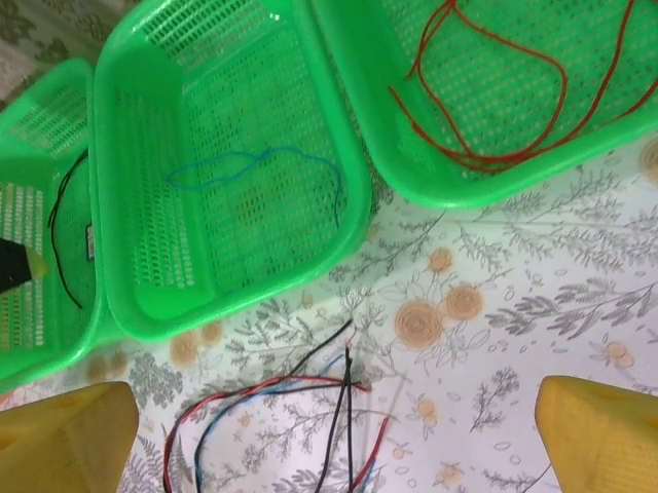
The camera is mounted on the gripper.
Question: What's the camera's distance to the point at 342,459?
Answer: 33.4 cm

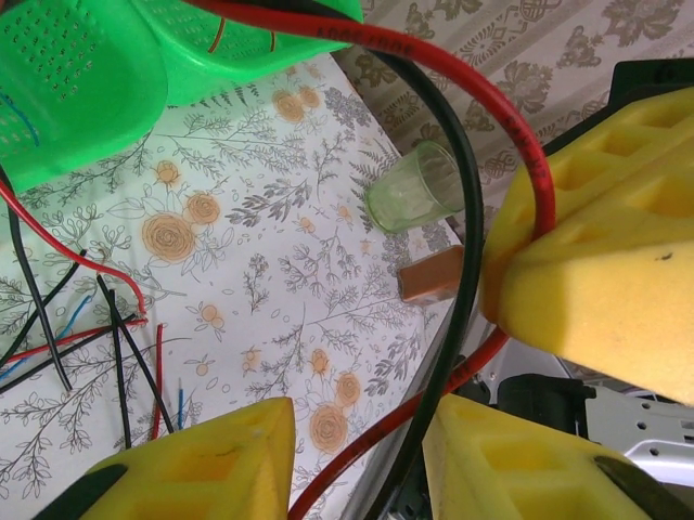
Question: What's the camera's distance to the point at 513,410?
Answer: 35.1 cm

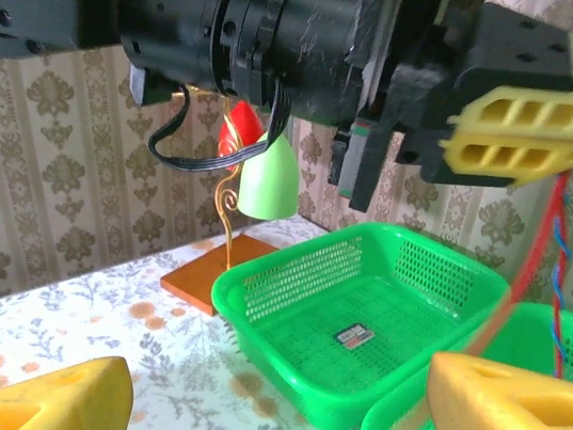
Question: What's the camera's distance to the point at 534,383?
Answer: 7.5 cm

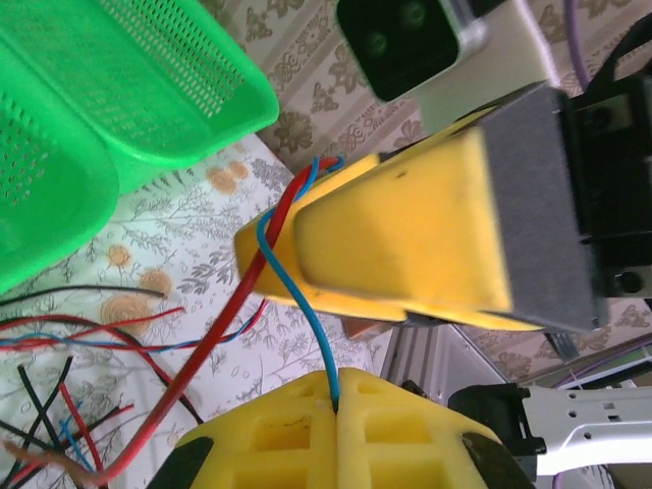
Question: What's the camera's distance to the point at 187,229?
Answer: 40.8 cm

